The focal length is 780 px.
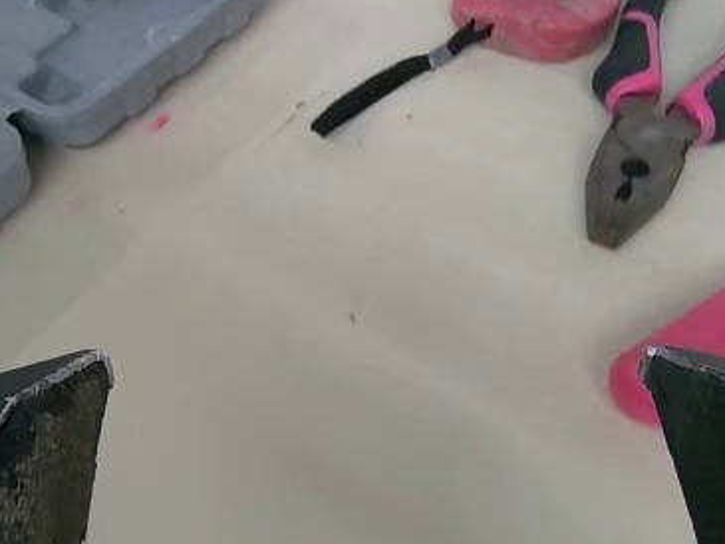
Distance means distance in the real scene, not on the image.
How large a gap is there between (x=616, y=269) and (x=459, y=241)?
0.159 ft

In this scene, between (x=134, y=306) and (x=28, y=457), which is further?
(x=134, y=306)

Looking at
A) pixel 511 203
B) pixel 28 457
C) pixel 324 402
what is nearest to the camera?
pixel 28 457

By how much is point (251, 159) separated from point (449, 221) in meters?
0.072

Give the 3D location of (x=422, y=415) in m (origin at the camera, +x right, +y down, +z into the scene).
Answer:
(0.017, 0.040, 0.219)

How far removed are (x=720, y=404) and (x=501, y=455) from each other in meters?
0.131

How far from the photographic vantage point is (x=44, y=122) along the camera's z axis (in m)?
0.262

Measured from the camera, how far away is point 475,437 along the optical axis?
21.5cm

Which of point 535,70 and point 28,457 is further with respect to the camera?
point 535,70

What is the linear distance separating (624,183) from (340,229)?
0.091 meters

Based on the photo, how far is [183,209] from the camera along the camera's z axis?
0.853ft

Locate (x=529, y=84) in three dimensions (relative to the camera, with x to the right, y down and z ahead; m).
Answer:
(0.061, -0.068, 0.295)

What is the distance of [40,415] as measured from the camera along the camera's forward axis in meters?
0.074

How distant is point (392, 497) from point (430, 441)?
19mm

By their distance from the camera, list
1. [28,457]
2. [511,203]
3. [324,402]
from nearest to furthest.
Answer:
[28,457], [324,402], [511,203]

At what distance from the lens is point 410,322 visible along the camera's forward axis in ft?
0.776

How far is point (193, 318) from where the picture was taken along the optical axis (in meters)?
0.235

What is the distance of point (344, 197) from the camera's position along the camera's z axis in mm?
264

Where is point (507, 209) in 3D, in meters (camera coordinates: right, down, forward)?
(0.047, -0.021, 0.261)

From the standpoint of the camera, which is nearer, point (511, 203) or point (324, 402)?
point (324, 402)

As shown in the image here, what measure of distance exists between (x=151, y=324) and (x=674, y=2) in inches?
9.35

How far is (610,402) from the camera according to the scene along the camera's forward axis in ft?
0.725

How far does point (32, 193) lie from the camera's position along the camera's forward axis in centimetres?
26.2
